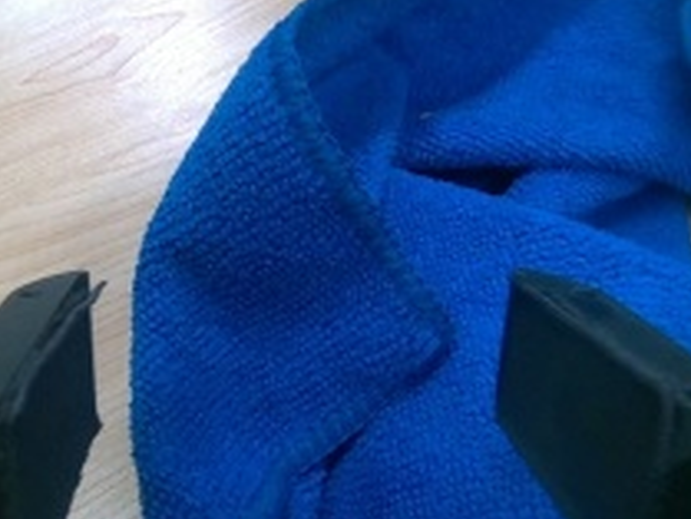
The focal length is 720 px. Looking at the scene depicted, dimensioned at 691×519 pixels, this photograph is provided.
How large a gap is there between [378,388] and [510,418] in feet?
0.12

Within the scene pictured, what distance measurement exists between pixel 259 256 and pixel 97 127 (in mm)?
124

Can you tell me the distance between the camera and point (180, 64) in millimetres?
226

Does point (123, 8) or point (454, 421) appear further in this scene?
point (123, 8)

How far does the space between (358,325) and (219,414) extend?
25mm

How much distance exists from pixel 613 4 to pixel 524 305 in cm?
12.6

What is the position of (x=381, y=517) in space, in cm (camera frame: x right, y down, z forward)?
(0.6, 4.6, 12.8)

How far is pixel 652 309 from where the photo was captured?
141mm

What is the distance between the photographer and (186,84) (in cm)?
22.0

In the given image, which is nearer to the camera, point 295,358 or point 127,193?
point 295,358

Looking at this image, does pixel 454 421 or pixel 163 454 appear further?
pixel 454 421

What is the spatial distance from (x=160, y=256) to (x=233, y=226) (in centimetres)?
1.3

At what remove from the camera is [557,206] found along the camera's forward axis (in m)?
0.17

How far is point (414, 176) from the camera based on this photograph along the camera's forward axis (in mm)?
166

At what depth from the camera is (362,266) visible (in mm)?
106

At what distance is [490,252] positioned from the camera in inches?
5.87

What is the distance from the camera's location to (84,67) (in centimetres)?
22.0

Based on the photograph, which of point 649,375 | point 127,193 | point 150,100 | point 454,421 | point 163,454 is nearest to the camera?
point 649,375

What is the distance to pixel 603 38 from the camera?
0.19 m

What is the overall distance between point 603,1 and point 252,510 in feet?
0.50

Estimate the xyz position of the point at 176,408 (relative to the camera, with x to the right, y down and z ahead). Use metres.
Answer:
(-0.026, 0.023, 0.105)

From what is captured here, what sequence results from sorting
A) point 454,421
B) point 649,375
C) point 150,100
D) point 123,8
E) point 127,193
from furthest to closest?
point 123,8 > point 150,100 > point 127,193 > point 454,421 > point 649,375

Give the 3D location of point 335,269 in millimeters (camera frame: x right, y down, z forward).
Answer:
(-2, 1, 106)
